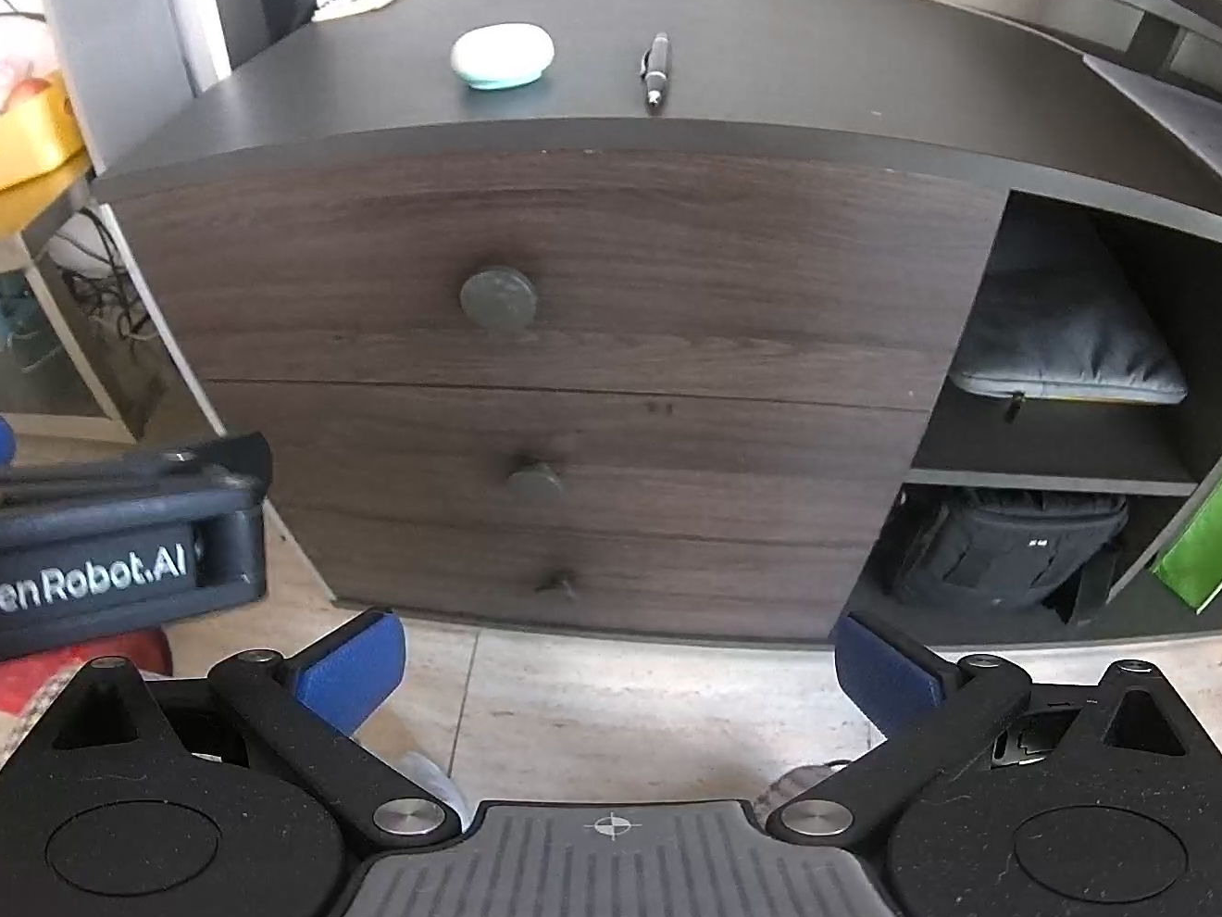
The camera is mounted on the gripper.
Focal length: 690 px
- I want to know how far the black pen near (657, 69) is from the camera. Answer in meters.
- 0.339 m, roughly.
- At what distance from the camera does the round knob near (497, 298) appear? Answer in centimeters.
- It's about 37.7 cm away.
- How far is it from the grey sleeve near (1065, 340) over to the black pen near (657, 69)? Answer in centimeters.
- I get 42.7 cm.
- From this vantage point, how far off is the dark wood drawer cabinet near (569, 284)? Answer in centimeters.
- Approximately 38.8 cm.
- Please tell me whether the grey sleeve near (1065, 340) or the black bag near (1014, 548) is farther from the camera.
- It would be the black bag.
